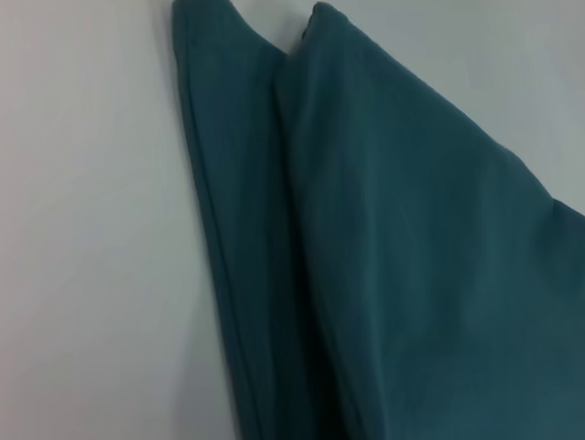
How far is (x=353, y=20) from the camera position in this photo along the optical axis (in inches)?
16.28

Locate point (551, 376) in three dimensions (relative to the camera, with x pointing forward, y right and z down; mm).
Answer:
(380, 132, 80)

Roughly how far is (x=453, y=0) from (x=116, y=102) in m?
0.394

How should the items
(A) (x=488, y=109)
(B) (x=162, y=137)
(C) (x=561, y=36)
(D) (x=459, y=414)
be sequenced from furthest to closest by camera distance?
(C) (x=561, y=36), (A) (x=488, y=109), (D) (x=459, y=414), (B) (x=162, y=137)

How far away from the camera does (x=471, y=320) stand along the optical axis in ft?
1.126

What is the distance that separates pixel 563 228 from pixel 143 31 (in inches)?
12.96

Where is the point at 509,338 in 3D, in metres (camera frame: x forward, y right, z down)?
(0.365, 0.106, 0.058)

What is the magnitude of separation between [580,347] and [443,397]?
16.4 centimetres

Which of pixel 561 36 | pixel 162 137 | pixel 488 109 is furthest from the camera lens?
pixel 561 36

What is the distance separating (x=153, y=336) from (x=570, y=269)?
331mm

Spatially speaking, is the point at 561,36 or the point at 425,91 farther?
the point at 561,36

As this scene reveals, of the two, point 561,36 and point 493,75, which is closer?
point 493,75

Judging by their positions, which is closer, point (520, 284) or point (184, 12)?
point (184, 12)

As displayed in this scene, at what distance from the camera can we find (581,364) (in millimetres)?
414

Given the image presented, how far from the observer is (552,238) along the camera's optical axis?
47.5 cm

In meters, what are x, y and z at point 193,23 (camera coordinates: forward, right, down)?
(0.295, -0.039, -0.077)

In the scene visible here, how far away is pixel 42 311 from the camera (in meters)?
0.198

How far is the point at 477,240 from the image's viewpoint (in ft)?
1.269

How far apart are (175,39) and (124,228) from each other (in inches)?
3.69

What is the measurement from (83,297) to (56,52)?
3.18 inches

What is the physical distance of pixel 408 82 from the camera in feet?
1.363

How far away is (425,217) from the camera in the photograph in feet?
1.191

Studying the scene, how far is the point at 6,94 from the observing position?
0.216m
